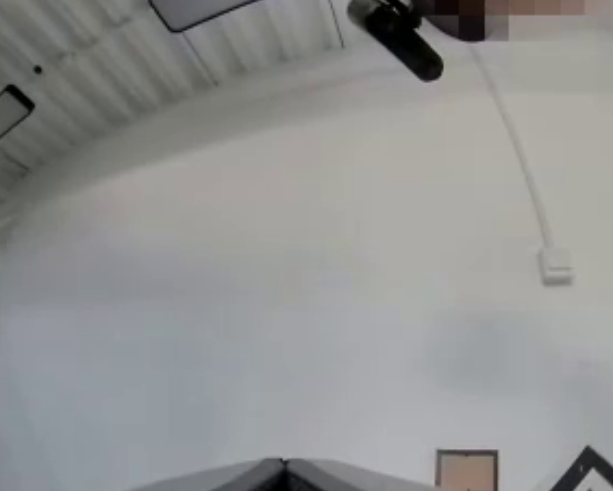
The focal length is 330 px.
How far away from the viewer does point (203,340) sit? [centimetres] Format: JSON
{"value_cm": 107.9}
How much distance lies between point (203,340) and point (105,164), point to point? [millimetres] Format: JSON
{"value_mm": 1553}
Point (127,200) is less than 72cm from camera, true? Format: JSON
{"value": false}
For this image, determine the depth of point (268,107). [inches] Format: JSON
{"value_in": 63.3}
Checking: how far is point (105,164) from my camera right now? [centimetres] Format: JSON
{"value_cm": 193.5}
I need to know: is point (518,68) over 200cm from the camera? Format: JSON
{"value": false}
